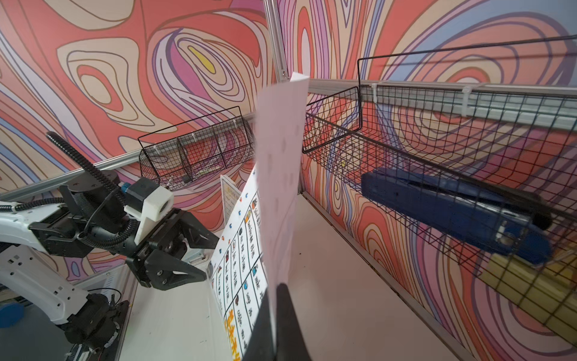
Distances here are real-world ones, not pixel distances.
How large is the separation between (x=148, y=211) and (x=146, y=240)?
0.06 m

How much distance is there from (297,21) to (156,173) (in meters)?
0.66

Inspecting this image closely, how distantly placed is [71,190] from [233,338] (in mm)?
293

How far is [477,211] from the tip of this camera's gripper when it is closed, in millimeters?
200

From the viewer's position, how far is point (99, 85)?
0.60m

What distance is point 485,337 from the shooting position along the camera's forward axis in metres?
0.39

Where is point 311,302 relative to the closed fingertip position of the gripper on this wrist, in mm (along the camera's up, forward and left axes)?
(-256, 448, -88)

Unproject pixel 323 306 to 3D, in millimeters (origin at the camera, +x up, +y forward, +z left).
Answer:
(-308, 530, -118)

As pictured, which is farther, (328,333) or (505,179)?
(328,333)

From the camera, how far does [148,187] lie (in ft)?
0.87

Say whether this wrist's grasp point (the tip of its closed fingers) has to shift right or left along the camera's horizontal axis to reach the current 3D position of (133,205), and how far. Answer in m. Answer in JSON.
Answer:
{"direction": "left", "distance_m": 0.187}

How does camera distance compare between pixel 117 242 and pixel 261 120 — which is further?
pixel 117 242

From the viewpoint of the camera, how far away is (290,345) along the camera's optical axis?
0.06 m

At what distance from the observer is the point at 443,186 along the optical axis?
0.21 metres

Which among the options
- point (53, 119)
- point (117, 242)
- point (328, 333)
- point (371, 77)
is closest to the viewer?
point (117, 242)

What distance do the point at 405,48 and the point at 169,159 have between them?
0.74 m

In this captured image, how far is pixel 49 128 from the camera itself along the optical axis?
1.968 ft

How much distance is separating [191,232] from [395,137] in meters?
0.45

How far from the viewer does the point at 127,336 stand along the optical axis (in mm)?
568

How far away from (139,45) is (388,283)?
0.96 meters

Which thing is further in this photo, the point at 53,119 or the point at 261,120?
the point at 53,119

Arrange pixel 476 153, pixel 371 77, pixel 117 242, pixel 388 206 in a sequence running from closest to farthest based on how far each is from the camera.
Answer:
1. pixel 388 206
2. pixel 117 242
3. pixel 476 153
4. pixel 371 77

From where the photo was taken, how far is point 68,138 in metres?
0.62

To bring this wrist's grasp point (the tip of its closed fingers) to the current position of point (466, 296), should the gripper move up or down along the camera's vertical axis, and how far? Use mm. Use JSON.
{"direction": "down", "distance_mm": 163}

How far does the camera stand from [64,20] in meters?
0.53

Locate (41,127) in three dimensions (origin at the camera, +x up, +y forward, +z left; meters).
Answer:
(0.145, 0.593, 0.698)

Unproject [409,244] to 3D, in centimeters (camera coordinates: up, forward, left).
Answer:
(-14.7, 49.7, -32.3)
